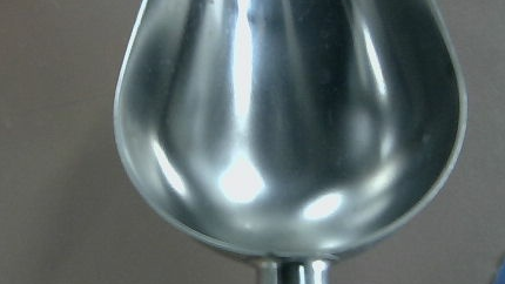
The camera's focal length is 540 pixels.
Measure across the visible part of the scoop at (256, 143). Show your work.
Real size ≈ 8.9 cm
Opposite edges: (120, 153), (463, 130)
Apparent size = √((463 − 120)² + (153 − 130)²) = 344 px
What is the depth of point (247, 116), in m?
0.160
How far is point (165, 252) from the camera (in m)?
0.264
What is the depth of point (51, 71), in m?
0.304
